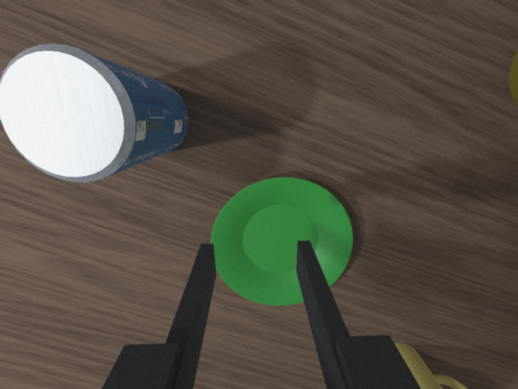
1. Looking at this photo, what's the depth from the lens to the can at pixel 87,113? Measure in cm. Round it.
12 cm
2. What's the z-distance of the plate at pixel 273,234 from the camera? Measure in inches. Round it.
11 in
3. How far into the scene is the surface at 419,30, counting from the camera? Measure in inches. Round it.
9 in
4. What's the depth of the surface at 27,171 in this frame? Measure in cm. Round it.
25 cm
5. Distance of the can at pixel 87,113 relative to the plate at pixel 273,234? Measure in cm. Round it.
20 cm
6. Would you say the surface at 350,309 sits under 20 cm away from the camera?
no
